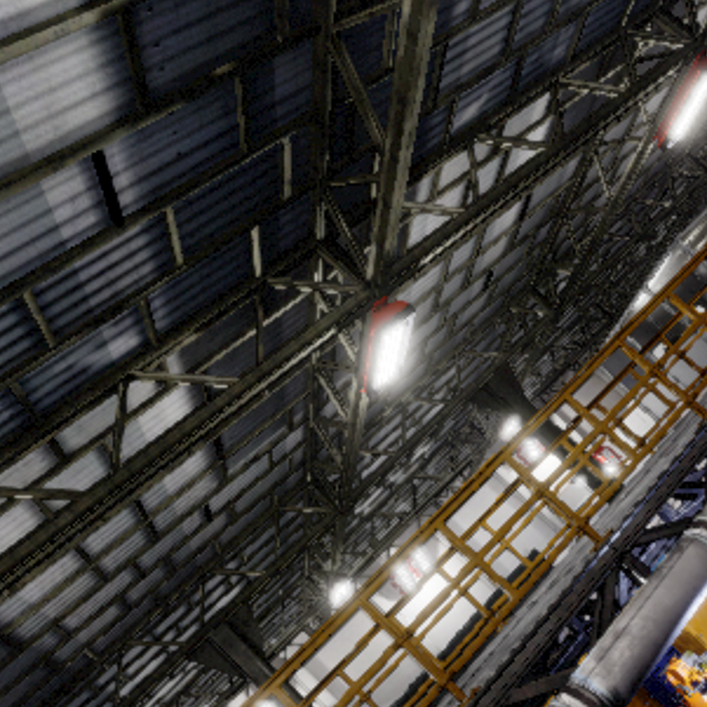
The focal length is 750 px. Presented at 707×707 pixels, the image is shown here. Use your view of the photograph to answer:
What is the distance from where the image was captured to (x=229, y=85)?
703cm

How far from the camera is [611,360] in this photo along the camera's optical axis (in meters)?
36.6

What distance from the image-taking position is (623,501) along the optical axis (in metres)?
8.78

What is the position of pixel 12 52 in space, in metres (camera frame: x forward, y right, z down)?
(5.38, -2.05, -1.81)

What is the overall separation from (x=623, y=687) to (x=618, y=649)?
0.99ft

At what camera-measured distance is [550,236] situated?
1749 cm

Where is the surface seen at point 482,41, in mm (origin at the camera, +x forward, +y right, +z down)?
(9631, 1655, -3716)

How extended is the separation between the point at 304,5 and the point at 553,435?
39.2ft

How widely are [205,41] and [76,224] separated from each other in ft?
5.91

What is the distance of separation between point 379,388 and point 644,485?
13.1 ft

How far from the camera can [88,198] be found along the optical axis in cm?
670

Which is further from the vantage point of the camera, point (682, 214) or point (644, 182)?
point (682, 214)

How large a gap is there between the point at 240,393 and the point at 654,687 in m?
11.1

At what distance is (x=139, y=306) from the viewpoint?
8089mm

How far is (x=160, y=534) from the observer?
12.3m

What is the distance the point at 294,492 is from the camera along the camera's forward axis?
1586 centimetres

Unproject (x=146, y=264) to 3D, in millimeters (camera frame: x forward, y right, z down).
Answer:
(7772, -1903, -779)

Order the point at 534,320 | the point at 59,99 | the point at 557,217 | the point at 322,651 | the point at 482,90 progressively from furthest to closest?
1. the point at 322,651
2. the point at 534,320
3. the point at 557,217
4. the point at 482,90
5. the point at 59,99

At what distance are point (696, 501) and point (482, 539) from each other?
23.7 m

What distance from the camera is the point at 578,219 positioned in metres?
18.8

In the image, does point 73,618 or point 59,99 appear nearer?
point 59,99

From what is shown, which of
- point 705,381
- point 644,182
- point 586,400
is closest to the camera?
point 705,381

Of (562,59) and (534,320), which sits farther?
(534,320)
